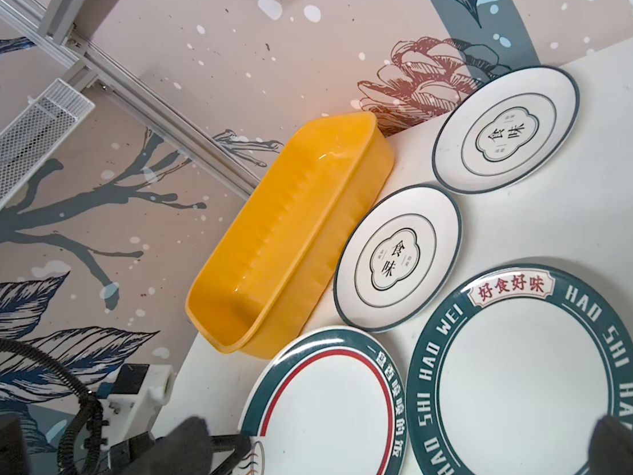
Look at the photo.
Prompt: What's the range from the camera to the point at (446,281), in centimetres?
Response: 38 cm

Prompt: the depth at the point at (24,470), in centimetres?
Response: 36 cm

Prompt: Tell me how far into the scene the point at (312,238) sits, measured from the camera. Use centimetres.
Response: 48 cm

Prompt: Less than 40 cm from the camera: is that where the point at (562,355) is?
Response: yep

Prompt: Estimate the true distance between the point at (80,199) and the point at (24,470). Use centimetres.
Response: 46 cm

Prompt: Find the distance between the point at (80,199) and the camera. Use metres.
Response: 0.73 m

